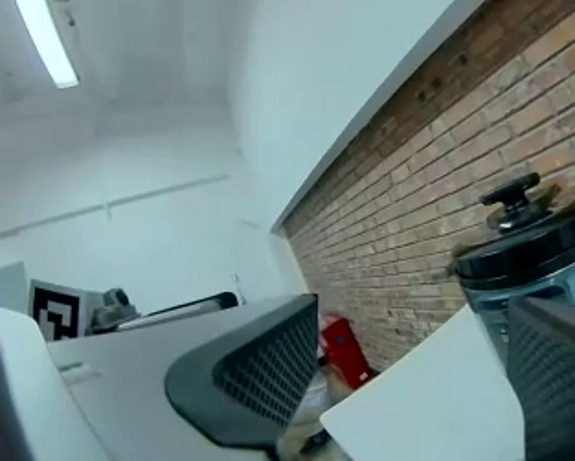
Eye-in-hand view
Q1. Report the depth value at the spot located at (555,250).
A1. 20.1 centimetres

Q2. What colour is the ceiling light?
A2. The ceiling light is white.

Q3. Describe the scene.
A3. This is a tilted indoor view of a room with white upper walls and a brick wall on the right. A container with a black knobbed lid sits at the right edge, beside a white surface, and dark textured gripper fingers reach in from below. A black and white square marker is on the left, and a red object stands in the background.

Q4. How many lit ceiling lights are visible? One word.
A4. One

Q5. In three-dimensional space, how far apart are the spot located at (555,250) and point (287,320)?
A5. 29.0 centimetres

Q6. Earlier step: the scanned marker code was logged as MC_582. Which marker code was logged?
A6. The logged marker code was MC_582.

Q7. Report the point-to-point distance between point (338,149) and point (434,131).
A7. 49.9 centimetres

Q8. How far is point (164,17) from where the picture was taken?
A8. 204.0 centimetres

